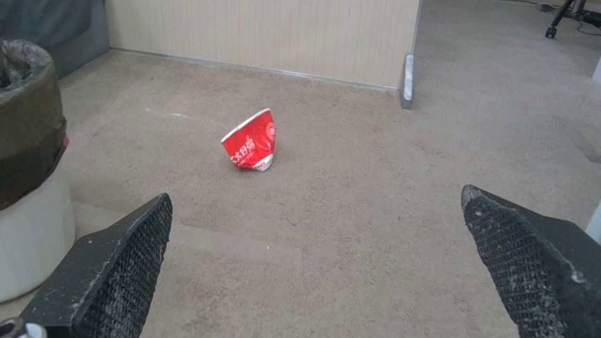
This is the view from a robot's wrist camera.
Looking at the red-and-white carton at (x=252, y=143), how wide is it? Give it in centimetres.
14.0 cm wide.

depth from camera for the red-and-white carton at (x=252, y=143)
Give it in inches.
35.1 in, roughly.

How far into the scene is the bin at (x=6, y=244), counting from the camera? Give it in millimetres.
Roughly 524 mm from the viewpoint.

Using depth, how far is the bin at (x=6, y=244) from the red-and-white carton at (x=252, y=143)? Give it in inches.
~20.3 in

